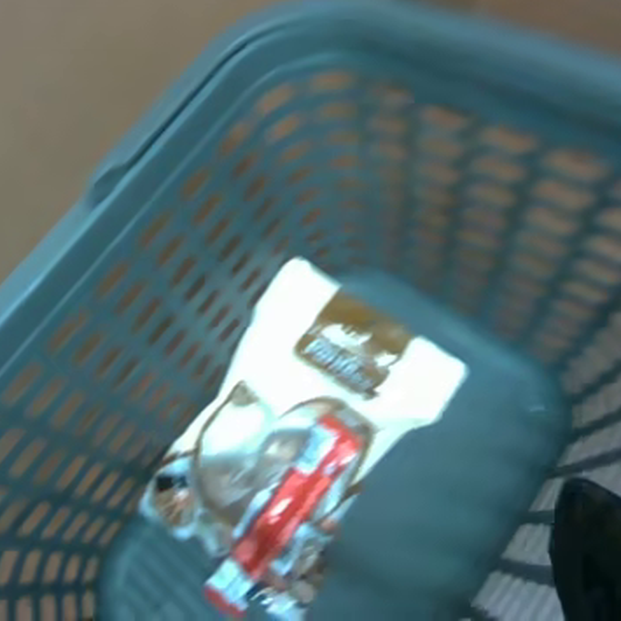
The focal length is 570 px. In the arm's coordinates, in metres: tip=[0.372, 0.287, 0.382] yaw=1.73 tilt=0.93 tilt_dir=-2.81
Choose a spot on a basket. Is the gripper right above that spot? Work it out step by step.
Basket: at (536, 193)
Spot straight below the gripper: (355, 569)
Gap right in the image ≈ 0.117 m
Gap up in the image ≈ 0.175 m
Image right, in the arm's axes = (cos(yaw), sin(yaw)) = (cos(1.73), sin(1.73)) = (-0.159, 0.987)
Image up, in the arm's axes = (-sin(yaw), cos(yaw)) = (-0.987, -0.159)
Move = gap right * image right + gap up * image up = 0.117 * (-0.159, 0.987) + 0.175 * (-0.987, -0.159) = (-0.191, 0.088) m
Target = tip + move = (0.372, 0.287) + (-0.191, 0.088) = (0.181, 0.375) m
Distance to move = sqrt((-0.191)^2 + 0.088^2) = 0.210 m
Lined up (within 0.02 m)? 0.210 >= 0.02, so no
